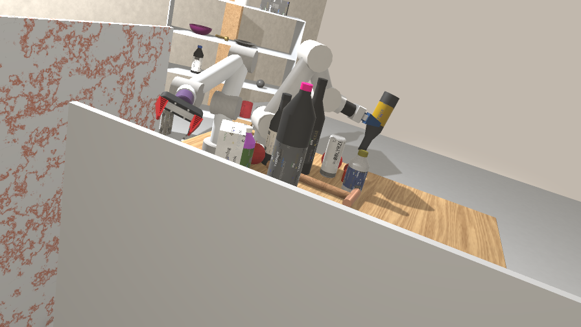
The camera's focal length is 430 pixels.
**In this photo, does the hammer at pixel <330, 189> lie less than 0.6 m from the point the shot was taken from? (Y/N)**
N.

**Range to the bottle at pixel <356, 172> (metres)?**
1.29 m.

**The spot at pixel <358, 182> is less than 2.9 m from camera, true? (Y/N)**
Y.

**Which object has the greater depth, the spot at pixel <331, 324> or the spot at pixel <233, 93>?**
The spot at pixel <233, 93>.

**For this image, is the can at pixel <332, 156> less than 3 m away from the camera? (Y/N)**
Y.

**Could you estimate how far the spot at pixel <133, 292> is from the camera (metres)?**
0.99 m.

**In three-dimensional space, how far apart are the hammer at pixel <330, 189> and the bottle at pixel <356, 172> (metres)?**
0.10 m.

